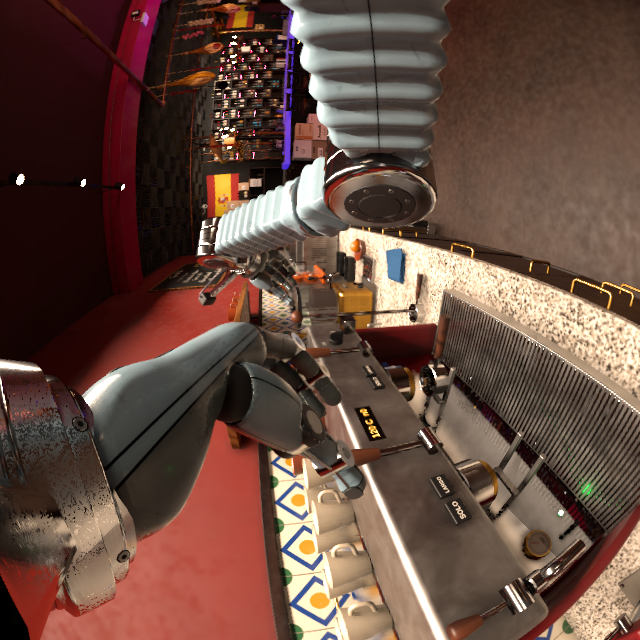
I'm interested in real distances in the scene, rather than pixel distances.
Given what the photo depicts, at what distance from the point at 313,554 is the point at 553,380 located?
654 millimetres

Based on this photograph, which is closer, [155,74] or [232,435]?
[232,435]

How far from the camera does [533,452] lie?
420 mm

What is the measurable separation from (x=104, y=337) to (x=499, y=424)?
86.33 inches

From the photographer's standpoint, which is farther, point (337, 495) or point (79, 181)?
point (79, 181)

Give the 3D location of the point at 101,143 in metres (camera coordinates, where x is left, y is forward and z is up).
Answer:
(2.296, 1.836, 1.855)

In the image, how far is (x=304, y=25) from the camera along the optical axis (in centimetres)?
6.8

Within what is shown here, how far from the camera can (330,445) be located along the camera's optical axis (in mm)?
141

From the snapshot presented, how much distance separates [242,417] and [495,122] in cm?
214.5

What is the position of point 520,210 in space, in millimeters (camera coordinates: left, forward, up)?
(-1207, 1271, 659)

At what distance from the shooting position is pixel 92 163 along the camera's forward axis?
1.778m

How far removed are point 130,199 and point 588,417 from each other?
3.669 metres

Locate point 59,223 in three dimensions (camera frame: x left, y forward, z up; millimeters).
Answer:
(2163, 1471, 801)

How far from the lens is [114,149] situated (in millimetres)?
1936

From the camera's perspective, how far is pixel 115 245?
91.66 inches

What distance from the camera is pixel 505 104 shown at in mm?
1107

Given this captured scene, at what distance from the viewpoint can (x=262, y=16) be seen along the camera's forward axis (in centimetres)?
451.6

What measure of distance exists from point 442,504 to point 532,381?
0.374 meters

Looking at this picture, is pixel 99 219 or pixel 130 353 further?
pixel 99 219

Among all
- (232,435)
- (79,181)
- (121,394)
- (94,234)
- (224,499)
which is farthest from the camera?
(94,234)

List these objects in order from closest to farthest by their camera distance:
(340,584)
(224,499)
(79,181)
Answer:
(340,584), (224,499), (79,181)

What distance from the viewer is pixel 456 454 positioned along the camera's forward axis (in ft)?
1.499

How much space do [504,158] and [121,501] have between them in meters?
2.049
